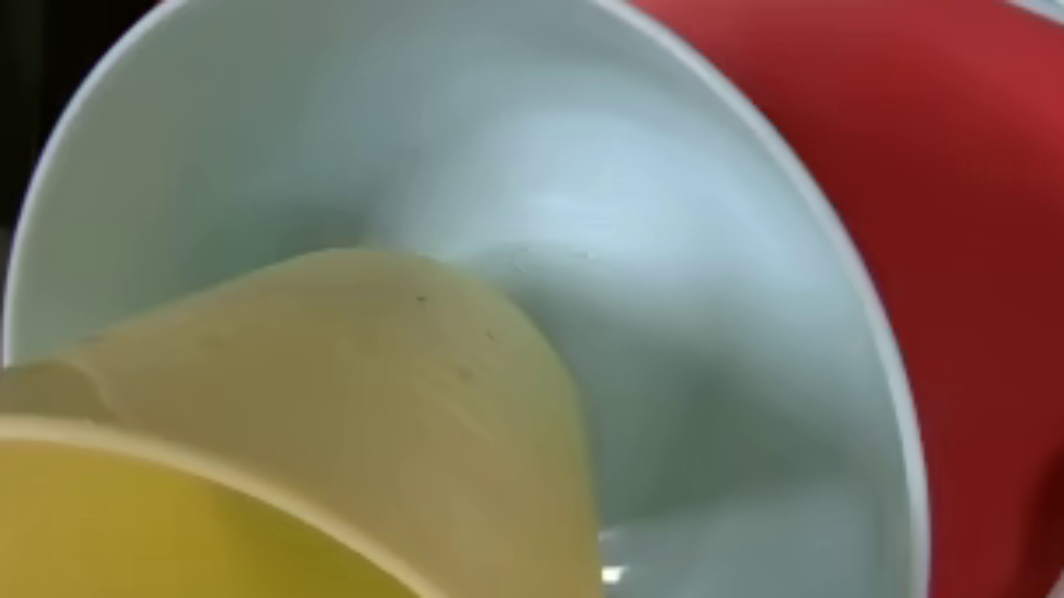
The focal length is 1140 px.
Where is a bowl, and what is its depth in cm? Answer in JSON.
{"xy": [390, 96], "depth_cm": 14.3}
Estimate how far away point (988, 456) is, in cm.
14.5
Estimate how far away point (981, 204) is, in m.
0.139
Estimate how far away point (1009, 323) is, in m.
0.141
